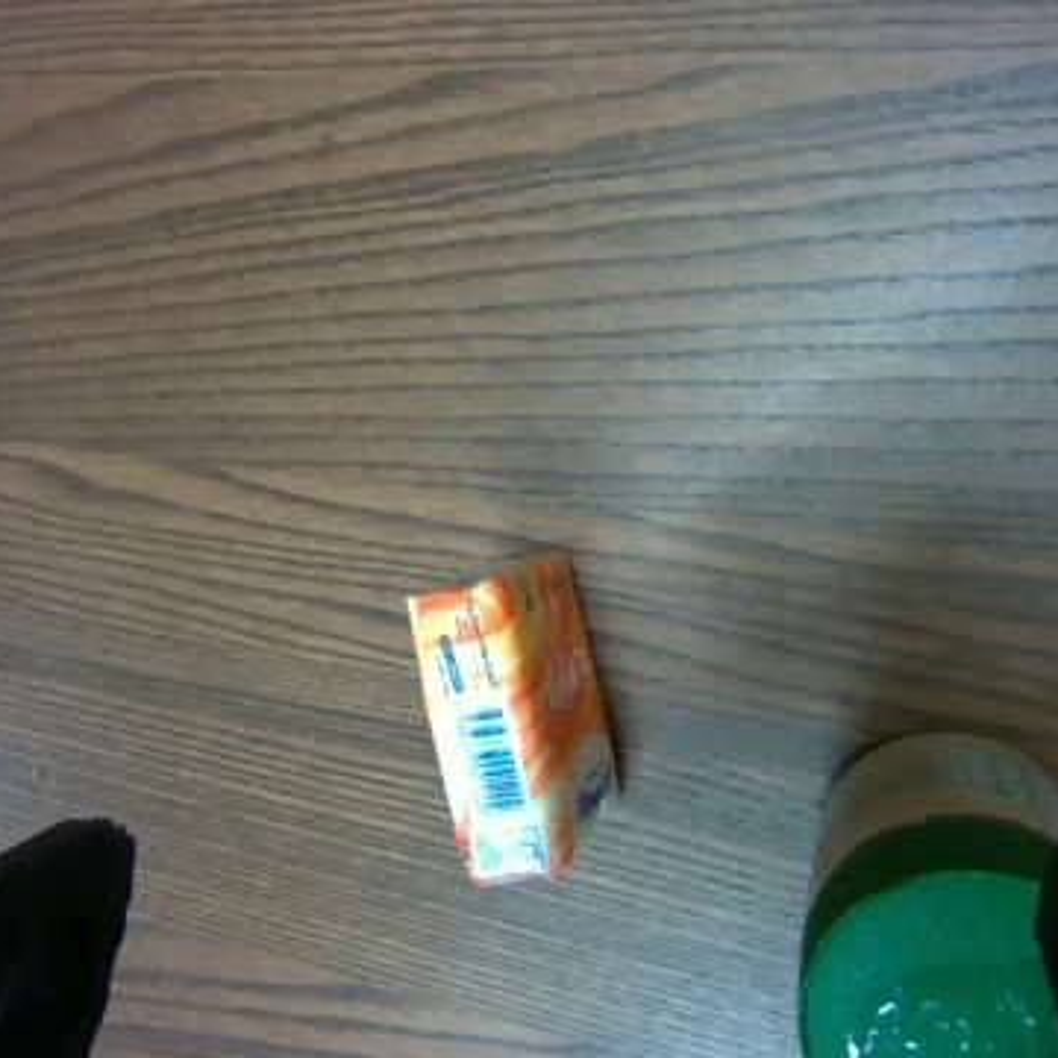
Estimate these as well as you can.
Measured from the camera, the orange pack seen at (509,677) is 23 centimeters away.
